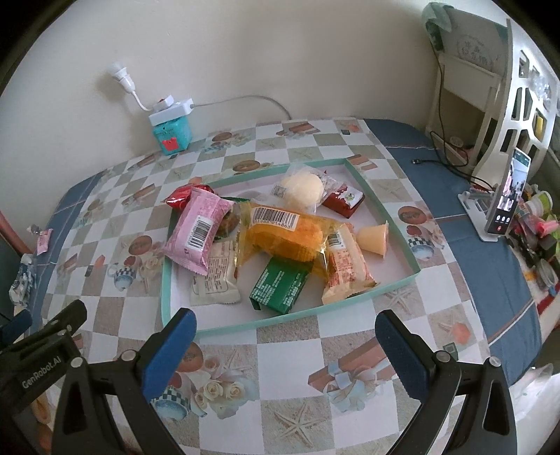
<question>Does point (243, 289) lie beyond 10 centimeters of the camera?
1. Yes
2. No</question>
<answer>1. Yes</answer>
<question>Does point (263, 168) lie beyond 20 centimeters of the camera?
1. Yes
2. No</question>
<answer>1. Yes</answer>
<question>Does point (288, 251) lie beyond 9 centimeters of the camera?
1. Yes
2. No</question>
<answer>1. Yes</answer>
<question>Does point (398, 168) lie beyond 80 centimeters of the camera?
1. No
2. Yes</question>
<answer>1. No</answer>
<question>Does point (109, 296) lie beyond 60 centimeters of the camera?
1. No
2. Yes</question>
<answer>1. No</answer>
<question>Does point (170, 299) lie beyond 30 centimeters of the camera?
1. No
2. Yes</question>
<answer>1. No</answer>
